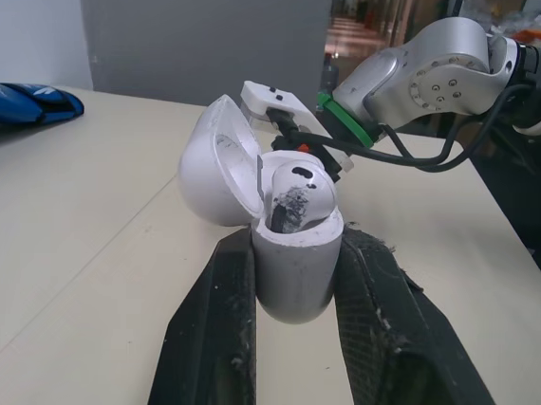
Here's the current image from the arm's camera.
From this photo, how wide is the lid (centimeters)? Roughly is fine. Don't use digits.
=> two centimetres
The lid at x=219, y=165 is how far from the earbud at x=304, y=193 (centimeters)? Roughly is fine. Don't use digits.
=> two centimetres
